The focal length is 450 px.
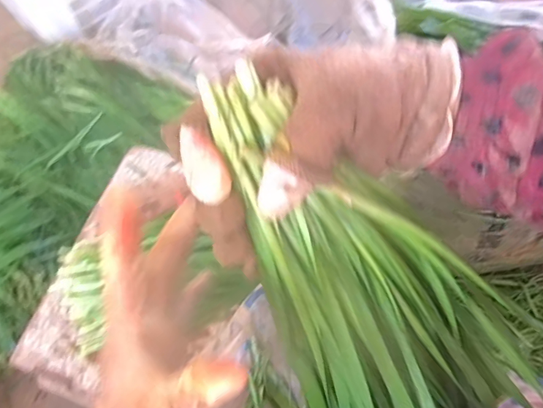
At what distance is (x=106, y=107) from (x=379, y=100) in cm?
97.6

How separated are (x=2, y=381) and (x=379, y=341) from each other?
90.9cm

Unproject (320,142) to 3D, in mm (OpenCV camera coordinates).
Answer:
(23, -26, 202)

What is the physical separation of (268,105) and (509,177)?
5.49 inches

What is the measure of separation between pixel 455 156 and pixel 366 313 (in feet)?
0.333

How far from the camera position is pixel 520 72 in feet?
0.752

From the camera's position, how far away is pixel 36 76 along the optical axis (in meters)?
1.106

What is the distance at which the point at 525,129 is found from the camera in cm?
22.8

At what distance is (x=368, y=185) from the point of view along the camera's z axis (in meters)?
0.246

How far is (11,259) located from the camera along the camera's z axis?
2.782ft

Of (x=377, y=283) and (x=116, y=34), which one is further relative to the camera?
(x=116, y=34)

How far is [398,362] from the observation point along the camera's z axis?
9.85 inches

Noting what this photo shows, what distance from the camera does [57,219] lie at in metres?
0.954

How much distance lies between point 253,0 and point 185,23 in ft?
0.748

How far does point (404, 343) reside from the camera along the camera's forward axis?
0.250 m

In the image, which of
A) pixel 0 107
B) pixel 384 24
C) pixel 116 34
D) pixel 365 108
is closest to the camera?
pixel 365 108

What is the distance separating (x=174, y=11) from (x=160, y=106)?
33.6 centimetres

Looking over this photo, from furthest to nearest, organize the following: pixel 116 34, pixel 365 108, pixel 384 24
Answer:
pixel 116 34
pixel 384 24
pixel 365 108

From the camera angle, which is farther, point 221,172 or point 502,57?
point 502,57

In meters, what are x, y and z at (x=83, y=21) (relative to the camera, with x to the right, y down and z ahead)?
(-0.490, -0.469, 1.313)

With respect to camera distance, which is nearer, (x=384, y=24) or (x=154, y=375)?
(x=154, y=375)

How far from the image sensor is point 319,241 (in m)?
0.235

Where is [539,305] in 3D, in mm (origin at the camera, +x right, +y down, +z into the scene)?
(526, 200, 819)
